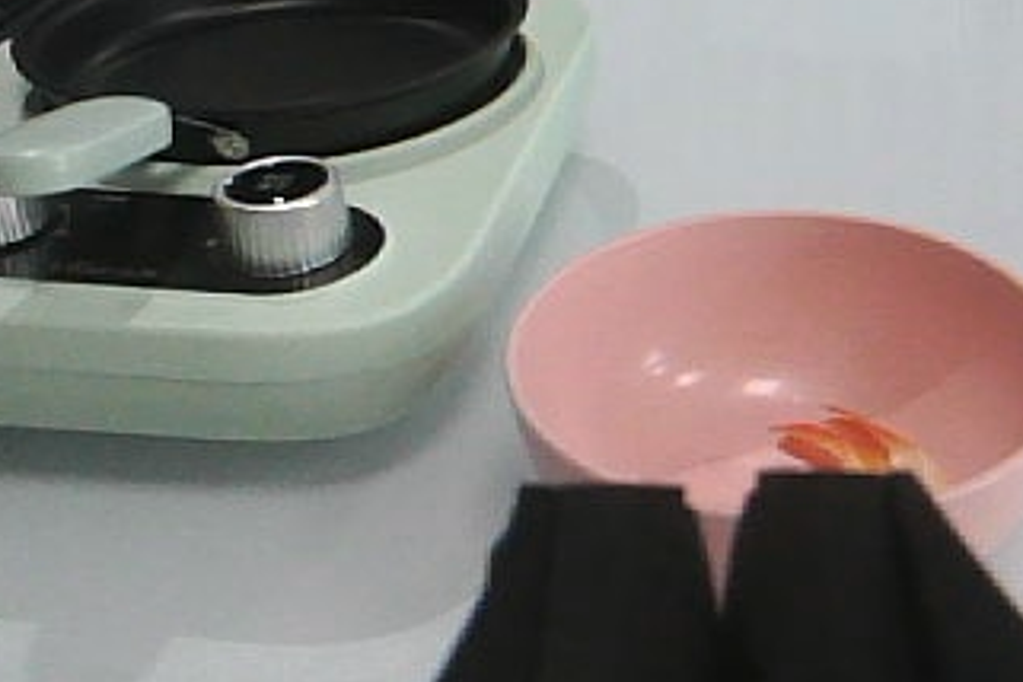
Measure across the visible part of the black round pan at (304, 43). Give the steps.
True span ≈ 15.7 cm
Edge pixels: (17, 60), (517, 33)
Span in pixels = √((517 − 17)² + (60 − 33)²) = 501 px
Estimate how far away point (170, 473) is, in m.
0.421
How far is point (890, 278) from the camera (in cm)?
41.9
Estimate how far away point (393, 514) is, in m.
0.404
